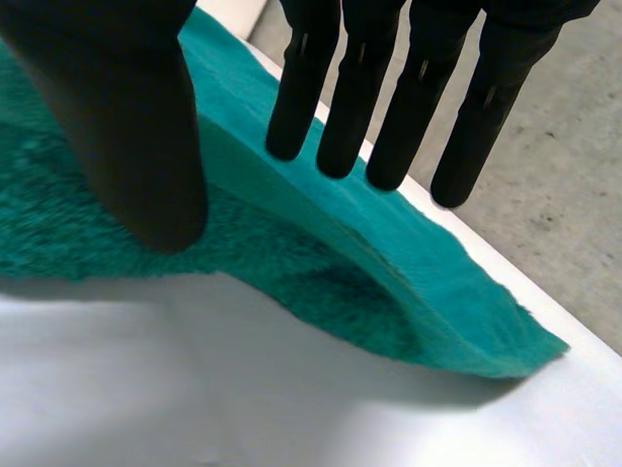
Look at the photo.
(1) Estimate, in the real 3D scene, the distance from point (x=135, y=316) to point (x=537, y=315). A rough figure will do. Tell me briefly.
Solution: It comes to 41 cm.
(2) I want to know how far point (x=135, y=316) is from the camera. A rough figure will do. Tell me briefly.
Solution: Somewhere near 12 cm.
(3) Compute the depth of point (x=516, y=235) in camera coordinates. A rough figure will do. Tell me briefly.
Solution: Depth: 56 cm.
